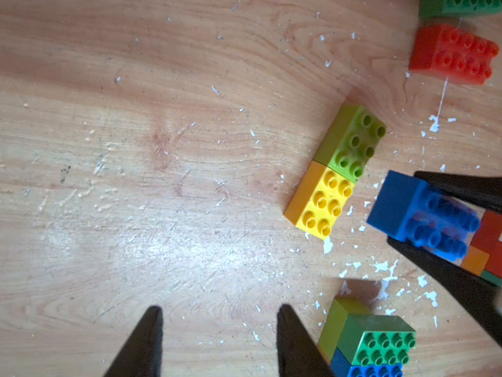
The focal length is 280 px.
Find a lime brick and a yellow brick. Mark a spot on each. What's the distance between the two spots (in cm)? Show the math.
Lime brick: pixel (345, 151), depth ≈ 20.6 cm
Yellow brick: pixel (323, 192), depth ≈ 20.8 cm
Gap in the image plane ≈ 3.3 cm
Depth gap = 20.8 - 20.6 = 0.2 cm
Straight-line distance = sqrt(gap in the image plane^2 + depth gap^2) = sqrt(3.3^2 + 0.2^2) = 3.3 cm
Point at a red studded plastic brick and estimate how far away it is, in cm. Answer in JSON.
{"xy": [455, 54], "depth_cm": 21.6}
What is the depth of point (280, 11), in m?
0.19
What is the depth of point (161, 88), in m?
0.18
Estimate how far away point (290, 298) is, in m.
0.25
